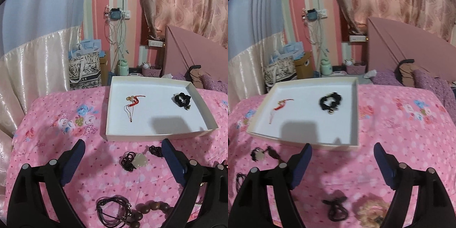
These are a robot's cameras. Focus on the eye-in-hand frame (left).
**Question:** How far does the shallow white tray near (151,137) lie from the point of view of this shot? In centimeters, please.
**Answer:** Approximately 22.6 centimeters.

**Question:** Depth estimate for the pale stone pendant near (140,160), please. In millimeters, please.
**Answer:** The camera is 210 millimeters from the pale stone pendant near (140,160).

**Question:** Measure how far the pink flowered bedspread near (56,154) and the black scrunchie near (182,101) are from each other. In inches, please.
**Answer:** It comes to 16.7 inches.

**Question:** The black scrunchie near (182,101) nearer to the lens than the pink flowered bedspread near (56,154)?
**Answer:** nope

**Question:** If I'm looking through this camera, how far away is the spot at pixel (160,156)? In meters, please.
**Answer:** I'd estimate 0.215 meters.

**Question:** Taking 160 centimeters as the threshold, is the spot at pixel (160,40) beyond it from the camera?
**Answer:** nope

